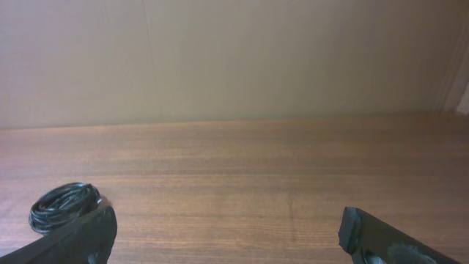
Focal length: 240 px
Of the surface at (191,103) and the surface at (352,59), the surface at (191,103) is lower.
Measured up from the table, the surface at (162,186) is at 0.000 meters.
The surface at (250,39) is 0.196 meters above the table.
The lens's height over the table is 0.256 meters.
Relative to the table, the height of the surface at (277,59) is 0.147 meters.
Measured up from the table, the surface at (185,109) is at 0.032 meters.
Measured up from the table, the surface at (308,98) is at 0.047 meters.
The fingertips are 0.182 meters off the table.
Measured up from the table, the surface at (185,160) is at 0.000 meters.
